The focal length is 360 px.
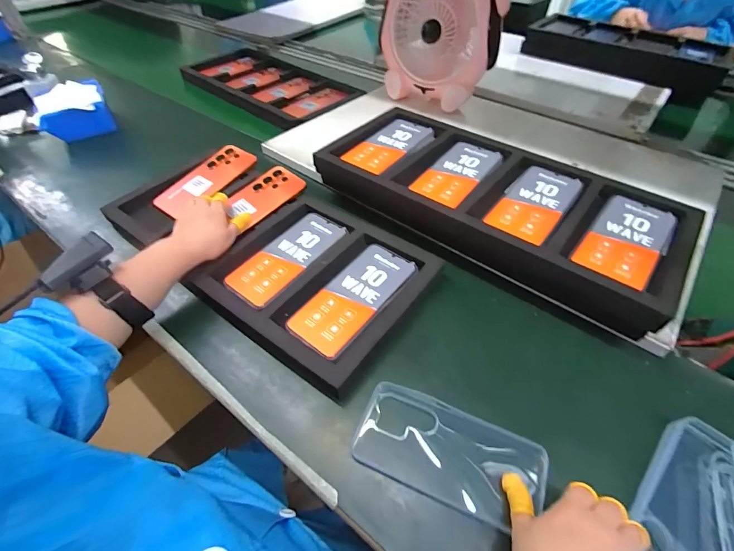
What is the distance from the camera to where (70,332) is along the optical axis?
33.7cm

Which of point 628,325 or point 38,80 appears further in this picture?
point 38,80

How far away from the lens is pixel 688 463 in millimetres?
374

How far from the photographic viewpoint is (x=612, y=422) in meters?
0.357

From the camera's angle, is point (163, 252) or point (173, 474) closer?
point (173, 474)

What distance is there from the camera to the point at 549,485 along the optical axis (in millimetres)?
326

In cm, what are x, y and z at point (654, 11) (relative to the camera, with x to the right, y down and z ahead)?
(91.6, -84.0, 115.9)

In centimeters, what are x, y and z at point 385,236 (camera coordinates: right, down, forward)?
(2.6, -5.5, 51.1)

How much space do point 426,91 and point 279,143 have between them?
0.348 m

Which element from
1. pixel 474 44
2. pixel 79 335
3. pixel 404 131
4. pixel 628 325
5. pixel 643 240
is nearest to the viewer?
pixel 79 335

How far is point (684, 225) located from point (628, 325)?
0.558ft

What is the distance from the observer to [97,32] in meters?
1.341

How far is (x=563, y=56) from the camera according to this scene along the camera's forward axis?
99.9 centimetres

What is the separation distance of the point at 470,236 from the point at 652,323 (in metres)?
0.206

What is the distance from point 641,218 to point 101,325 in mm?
649

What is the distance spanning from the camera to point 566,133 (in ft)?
2.392

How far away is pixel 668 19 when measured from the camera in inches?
45.25

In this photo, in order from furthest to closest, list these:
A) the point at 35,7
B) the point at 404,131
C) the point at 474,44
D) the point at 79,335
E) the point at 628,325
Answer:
the point at 35,7 > the point at 474,44 > the point at 404,131 > the point at 628,325 > the point at 79,335

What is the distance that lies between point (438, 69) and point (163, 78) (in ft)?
2.986

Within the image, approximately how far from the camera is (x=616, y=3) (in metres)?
1.163

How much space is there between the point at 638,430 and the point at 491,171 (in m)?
0.363

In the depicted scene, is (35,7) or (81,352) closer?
(81,352)

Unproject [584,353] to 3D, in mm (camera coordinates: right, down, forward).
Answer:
(246, 88, 412)
